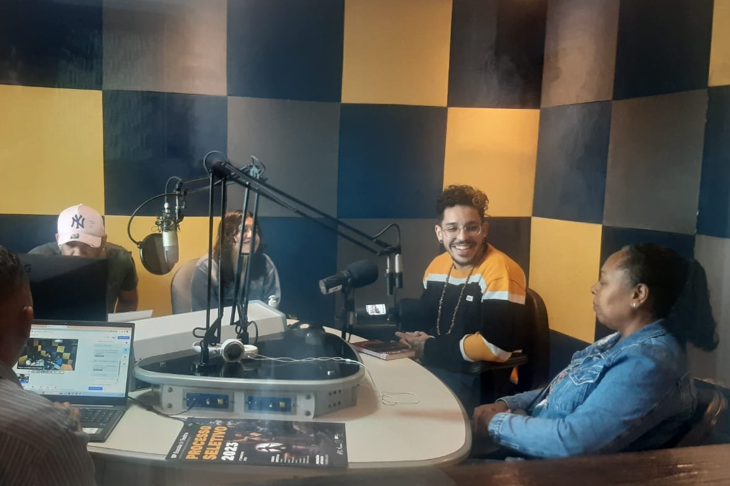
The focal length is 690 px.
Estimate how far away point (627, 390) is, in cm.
183.8
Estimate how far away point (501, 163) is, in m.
2.12
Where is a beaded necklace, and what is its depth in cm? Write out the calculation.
Position in the image: (457, 300)
Endpoints: (439, 334), (473, 266)
Size in pixels = sqrt((473 - 439)**2 + (334 - 266)**2) = 76 px
Real size ~ 24.5 cm
Distance from the camera = focal length * real size / size in pixels = 690 * 24.5 / 76 = 222.4 cm
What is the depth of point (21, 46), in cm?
174.7
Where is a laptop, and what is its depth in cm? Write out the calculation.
Position in the image: (81, 369)
Endpoints: (31, 331), (126, 402)
Size in pixels = sqrt((126 - 31)**2 + (402 - 331)**2) = 119 px
Real size ~ 36.6 cm
Distance from the camera = focal length * real size / size in pixels = 690 * 36.6 / 119 = 212.2 cm
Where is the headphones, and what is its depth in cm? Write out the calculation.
Position in the image: (232, 350)
Endpoints: (193, 347), (258, 352)
Size in pixels = sqrt((258 - 193)**2 + (352 - 347)**2) = 65 px
Real size ~ 19.4 cm
Distance from the camera = focal length * real size / size in pixels = 690 * 19.4 / 65 = 205.9 cm
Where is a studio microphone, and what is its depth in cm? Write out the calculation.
Position in the image: (162, 241)
Endpoints: (154, 274), (176, 196)
Size in pixels = sqrt((176 - 154)**2 + (274 - 196)**2) = 81 px
Real size ~ 23.4 cm
Distance from the camera = focal length * real size / size in pixels = 690 * 23.4 / 81 = 199.3 cm
